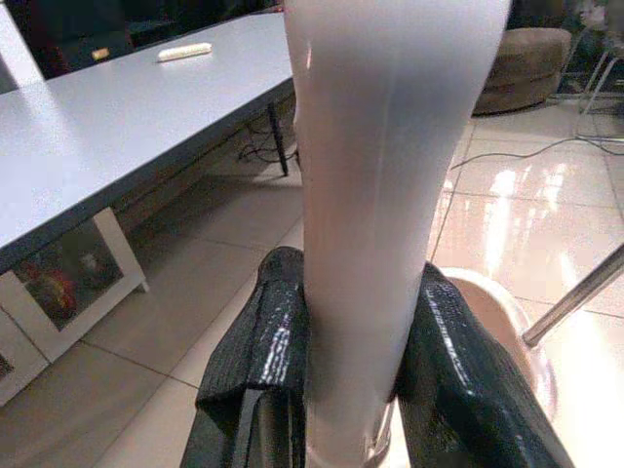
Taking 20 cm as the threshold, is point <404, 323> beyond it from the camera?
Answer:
no
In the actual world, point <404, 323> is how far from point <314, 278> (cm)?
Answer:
Best guess: 1.8 cm.
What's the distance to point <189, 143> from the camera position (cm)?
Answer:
I'd estimate 45.4 cm.
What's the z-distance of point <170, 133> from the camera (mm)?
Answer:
It's about 470 mm away.
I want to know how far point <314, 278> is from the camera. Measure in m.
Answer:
Estimated at 0.065 m.
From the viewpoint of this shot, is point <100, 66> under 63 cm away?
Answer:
no
